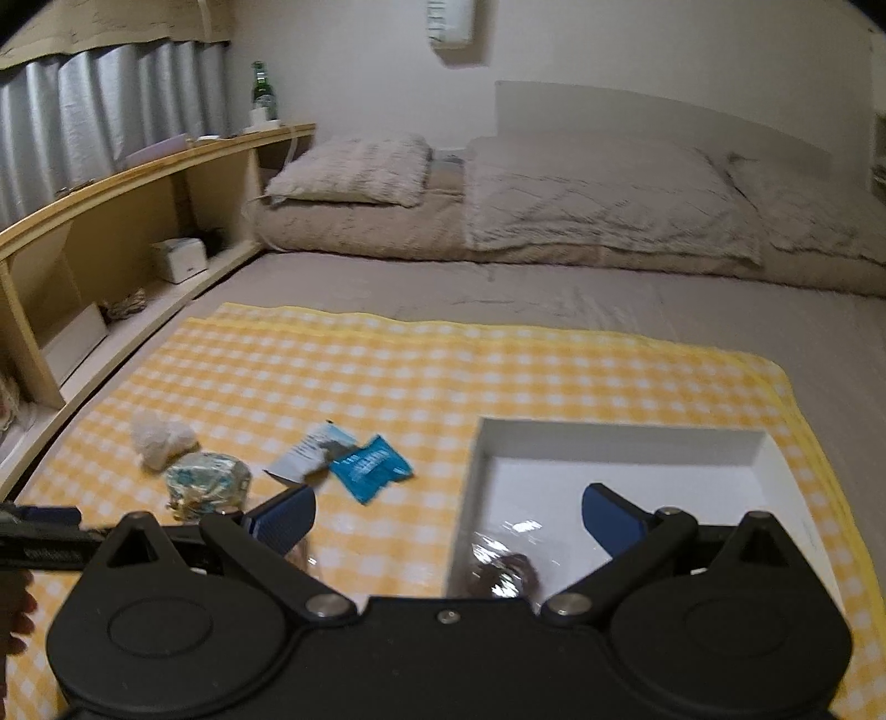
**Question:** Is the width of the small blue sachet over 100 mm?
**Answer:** no

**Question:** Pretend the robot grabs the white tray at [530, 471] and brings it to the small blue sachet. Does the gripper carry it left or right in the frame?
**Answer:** left

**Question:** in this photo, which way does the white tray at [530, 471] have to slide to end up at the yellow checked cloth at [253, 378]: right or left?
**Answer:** left

